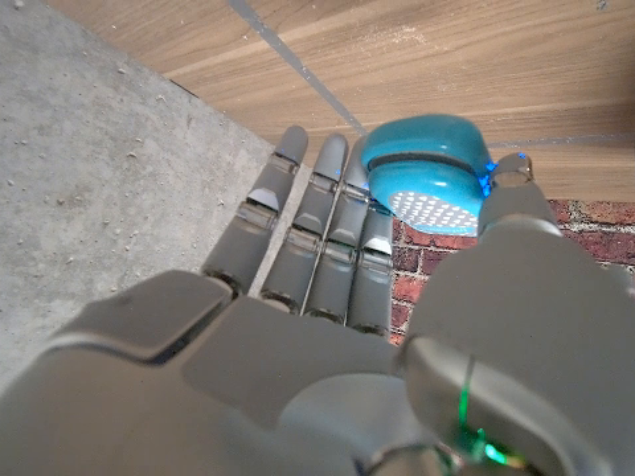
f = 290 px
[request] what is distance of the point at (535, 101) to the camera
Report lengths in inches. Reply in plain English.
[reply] The distance from the camera to the point at (535, 101) is 11.7 inches.
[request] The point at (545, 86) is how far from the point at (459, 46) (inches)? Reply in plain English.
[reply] The point at (545, 86) lies at a distance from the point at (459, 46) of about 4.0 inches.
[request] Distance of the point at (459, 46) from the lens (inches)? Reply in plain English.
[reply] The depth of the point at (459, 46) is 10.2 inches.
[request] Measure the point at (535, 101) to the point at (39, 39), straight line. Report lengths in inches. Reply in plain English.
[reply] The Euclidean distance from the point at (535, 101) to the point at (39, 39) measures 21.3 inches.
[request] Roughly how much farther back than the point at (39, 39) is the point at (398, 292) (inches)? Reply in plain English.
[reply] The extra depth of the point at (398, 292) over the point at (39, 39) is 15.4 inches.
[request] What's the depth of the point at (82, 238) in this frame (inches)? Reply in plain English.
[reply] The z-distance from the camera to the point at (82, 238) is 16.0 inches.
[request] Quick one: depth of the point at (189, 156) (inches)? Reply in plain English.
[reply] From the viewpoint of this photo, the point at (189, 156) is 19.7 inches away.
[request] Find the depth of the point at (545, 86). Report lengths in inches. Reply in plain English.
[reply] The point at (545, 86) is at a depth of 10.8 inches.
